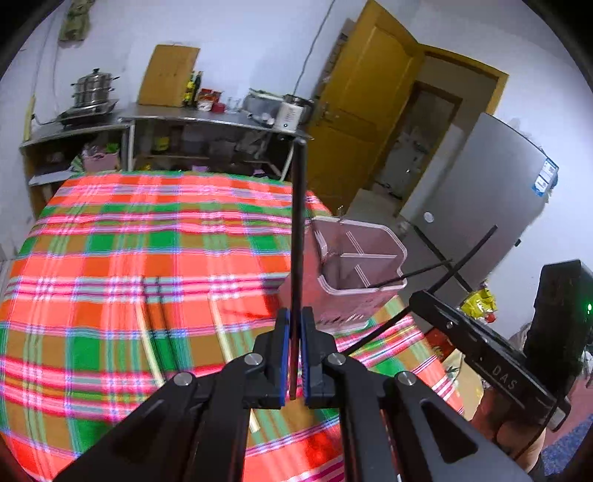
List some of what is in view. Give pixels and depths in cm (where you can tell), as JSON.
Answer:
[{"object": "steamer pot", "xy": [93, 90]}, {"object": "black chopstick", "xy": [298, 237]}, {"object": "yellow door", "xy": [367, 111], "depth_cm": 146.3}, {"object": "tabletop stand metal shelves", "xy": [208, 122], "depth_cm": 99.3}]

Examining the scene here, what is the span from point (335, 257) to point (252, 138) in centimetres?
151.3

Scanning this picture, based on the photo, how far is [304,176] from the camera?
0.064 m

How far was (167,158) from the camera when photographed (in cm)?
129.9

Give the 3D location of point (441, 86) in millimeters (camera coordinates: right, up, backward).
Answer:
(1958, 2212, -1896)

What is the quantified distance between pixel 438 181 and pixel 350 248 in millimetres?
2800

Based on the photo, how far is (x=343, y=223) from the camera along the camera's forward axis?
0.305 meters

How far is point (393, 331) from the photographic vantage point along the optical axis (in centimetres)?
37.4

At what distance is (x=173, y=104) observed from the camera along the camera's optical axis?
1.073 metres

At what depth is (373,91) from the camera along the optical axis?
1.331 metres

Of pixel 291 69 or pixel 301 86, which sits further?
pixel 301 86

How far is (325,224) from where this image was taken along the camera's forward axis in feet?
0.969

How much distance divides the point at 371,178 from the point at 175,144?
2841 millimetres

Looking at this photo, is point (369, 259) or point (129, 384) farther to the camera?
point (369, 259)

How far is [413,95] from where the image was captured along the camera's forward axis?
7.883 feet

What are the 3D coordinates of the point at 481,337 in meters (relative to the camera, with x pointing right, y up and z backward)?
(0.116, -0.051, -0.098)

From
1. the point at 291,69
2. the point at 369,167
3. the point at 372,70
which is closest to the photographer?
the point at 372,70

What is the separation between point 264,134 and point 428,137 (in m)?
2.825
